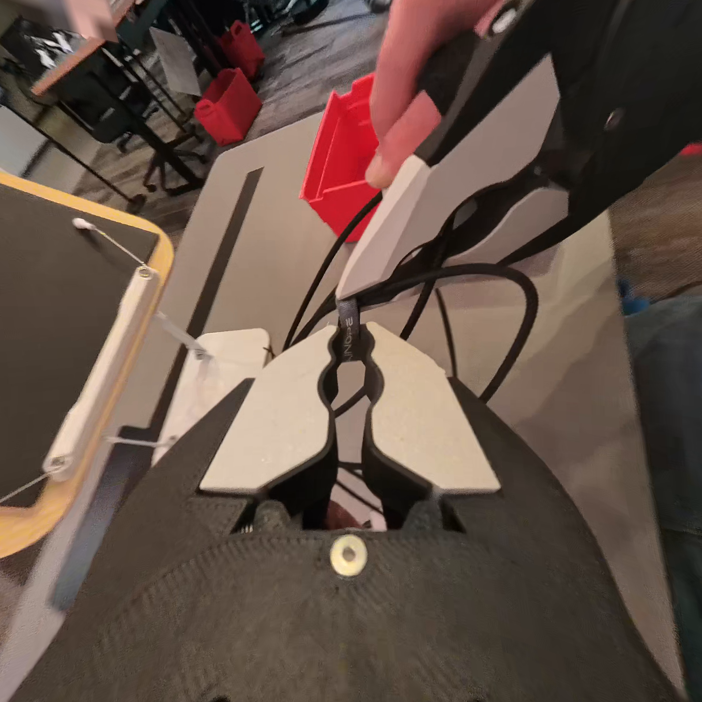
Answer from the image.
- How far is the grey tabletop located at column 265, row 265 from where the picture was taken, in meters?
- 0.517 m, roughly.
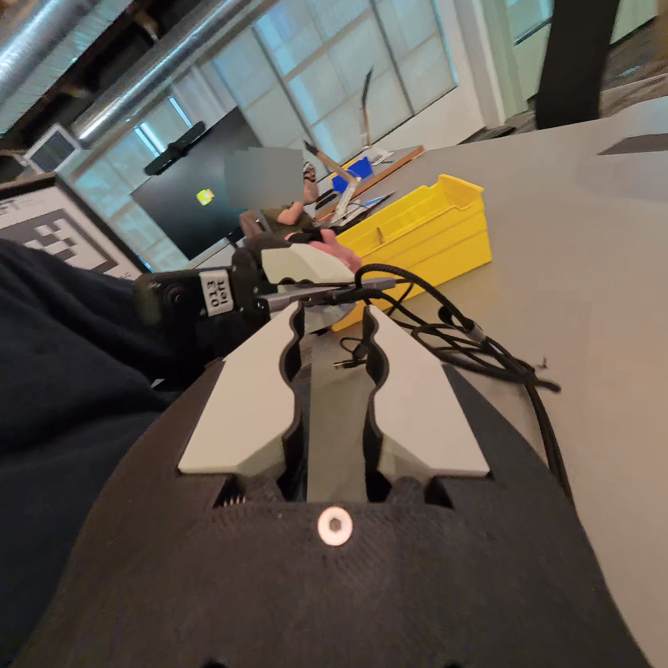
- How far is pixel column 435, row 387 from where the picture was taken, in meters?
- 0.085 m, roughly.
